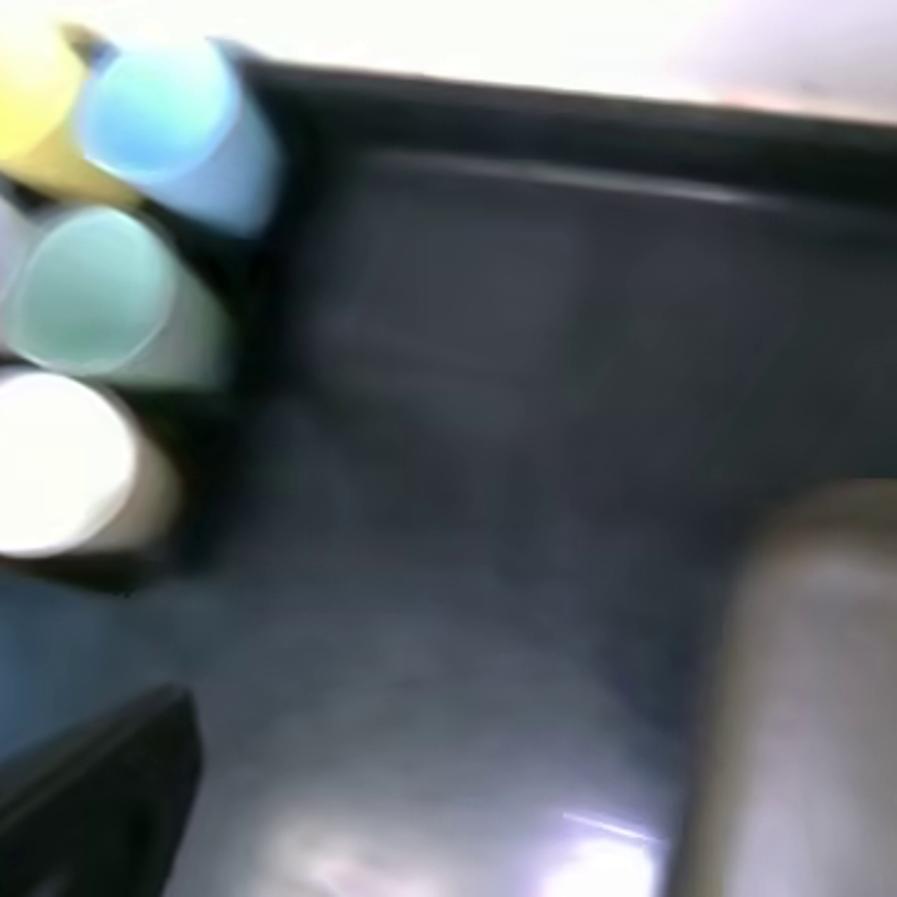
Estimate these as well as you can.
Centering the claw on the yellow cup at pixel (6, 83) means moving it 264 mm to the left and 48 mm up.
The fingertips would draw level with the yellow cup at pixel (6, 83) after a forward move of 336 mm.
